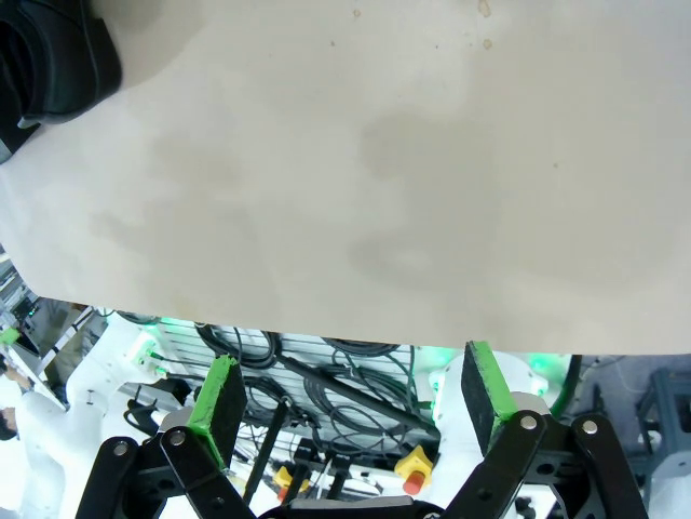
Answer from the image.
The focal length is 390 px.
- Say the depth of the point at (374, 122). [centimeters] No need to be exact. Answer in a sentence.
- The point at (374, 122) lies at roughly 25 centimeters from the camera.
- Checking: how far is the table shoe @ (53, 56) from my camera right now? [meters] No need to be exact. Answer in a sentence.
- The table shoe @ (53, 56) lies at roughly 0.21 meters from the camera.
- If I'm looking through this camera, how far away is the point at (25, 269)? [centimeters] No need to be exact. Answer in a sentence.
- The distance from the camera to the point at (25, 269) is 65 centimeters.
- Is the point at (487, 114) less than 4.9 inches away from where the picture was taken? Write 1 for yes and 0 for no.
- 0
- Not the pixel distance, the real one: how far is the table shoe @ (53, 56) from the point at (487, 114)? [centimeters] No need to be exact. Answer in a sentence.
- Taking depth into account, the table shoe @ (53, 56) and the point at (487, 114) are 32 centimeters apart.
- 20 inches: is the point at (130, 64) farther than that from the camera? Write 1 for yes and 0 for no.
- 0
